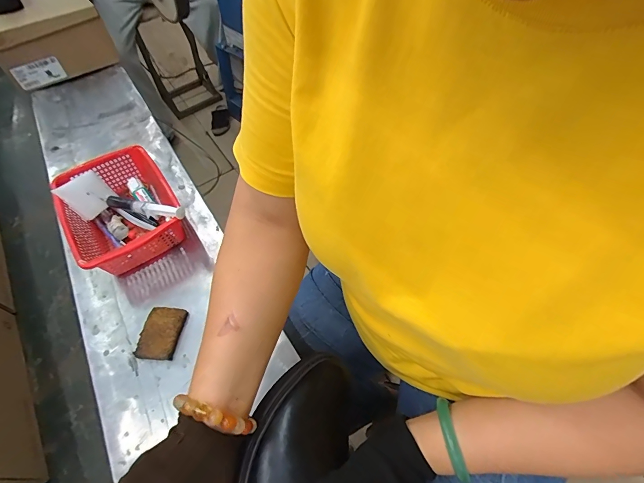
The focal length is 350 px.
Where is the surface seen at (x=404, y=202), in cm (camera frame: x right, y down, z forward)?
(4.7, -2.3, 19.9)

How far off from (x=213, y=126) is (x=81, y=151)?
139.0 cm

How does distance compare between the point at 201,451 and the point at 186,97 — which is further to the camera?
the point at 186,97

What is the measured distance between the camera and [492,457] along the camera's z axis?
27.5cm

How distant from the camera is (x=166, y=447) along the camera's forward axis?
265 mm

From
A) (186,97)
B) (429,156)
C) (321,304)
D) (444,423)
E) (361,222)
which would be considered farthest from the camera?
(186,97)

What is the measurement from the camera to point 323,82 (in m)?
0.199

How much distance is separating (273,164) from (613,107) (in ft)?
0.663

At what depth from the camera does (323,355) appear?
359 mm

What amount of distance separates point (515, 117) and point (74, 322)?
1.942 ft

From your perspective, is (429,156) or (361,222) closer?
(429,156)

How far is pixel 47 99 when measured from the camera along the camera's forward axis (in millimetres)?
843

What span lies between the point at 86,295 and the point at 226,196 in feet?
4.263

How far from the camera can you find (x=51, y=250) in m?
0.579

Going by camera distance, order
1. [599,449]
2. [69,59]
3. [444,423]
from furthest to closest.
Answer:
[69,59] > [444,423] > [599,449]

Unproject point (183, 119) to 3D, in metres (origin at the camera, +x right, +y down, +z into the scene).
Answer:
(-0.813, -0.718, 2.042)

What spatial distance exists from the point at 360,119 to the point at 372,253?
80mm

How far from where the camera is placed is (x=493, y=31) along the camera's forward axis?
0.509 ft

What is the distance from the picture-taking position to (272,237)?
0.308m

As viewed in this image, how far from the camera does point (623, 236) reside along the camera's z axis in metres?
0.143

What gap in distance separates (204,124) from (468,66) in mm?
2141

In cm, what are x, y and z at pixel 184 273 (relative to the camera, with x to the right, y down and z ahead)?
(-20.8, 4.8, 52.3)
